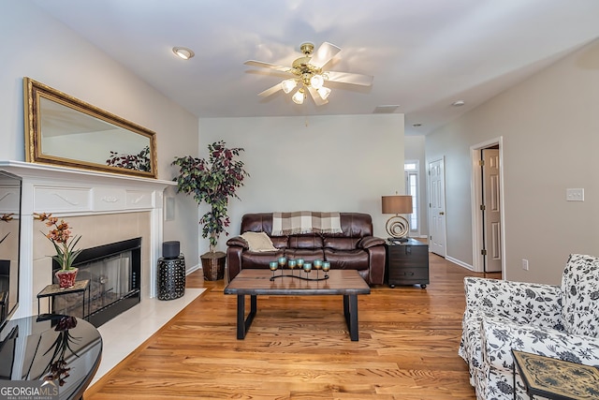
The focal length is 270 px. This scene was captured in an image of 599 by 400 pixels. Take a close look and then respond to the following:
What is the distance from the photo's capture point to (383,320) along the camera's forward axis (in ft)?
8.36

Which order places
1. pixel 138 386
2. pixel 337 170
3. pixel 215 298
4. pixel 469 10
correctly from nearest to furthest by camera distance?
1. pixel 138 386
2. pixel 469 10
3. pixel 215 298
4. pixel 337 170

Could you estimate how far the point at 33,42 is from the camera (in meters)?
1.91

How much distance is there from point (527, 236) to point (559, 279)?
571 mm

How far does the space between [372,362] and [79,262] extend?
2.47 metres

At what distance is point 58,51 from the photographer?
210 cm

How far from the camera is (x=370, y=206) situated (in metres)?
4.50

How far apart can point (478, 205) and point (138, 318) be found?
4832mm

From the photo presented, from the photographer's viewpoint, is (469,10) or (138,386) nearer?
(138,386)

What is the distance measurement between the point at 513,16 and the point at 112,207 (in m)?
3.74

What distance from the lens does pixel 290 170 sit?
459cm

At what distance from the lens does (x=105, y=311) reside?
2475 millimetres

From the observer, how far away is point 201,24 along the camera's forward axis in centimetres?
211

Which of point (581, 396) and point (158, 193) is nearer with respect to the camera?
point (581, 396)

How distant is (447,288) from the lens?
11.3 ft

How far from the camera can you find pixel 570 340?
1.15 meters

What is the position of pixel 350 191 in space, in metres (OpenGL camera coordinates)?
(0.87, 0.14, -4.52)

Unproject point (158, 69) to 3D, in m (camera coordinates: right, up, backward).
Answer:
(-1.51, 1.39, -2.85)

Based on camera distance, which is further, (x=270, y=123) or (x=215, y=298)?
(x=270, y=123)

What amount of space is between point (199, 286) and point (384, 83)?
3.52 meters

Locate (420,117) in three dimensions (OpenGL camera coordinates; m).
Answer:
(2.08, 1.41, -4.56)

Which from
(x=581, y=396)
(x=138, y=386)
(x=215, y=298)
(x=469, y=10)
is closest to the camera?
(x=581, y=396)

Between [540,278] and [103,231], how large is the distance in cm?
461
